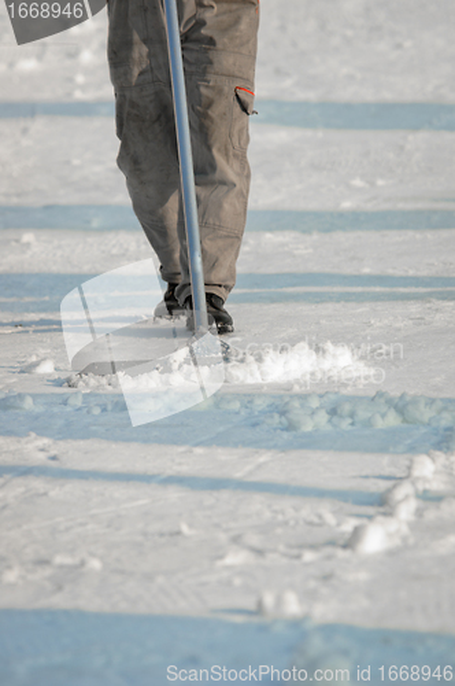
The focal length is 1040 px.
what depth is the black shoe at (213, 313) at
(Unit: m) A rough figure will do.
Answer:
about 3.42 metres
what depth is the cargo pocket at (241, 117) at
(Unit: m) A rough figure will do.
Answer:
about 3.46 metres
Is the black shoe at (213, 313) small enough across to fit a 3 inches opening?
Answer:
no
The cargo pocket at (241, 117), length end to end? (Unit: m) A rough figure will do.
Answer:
about 0.20 metres
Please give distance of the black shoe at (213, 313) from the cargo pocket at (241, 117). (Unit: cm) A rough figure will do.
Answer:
about 66 centimetres
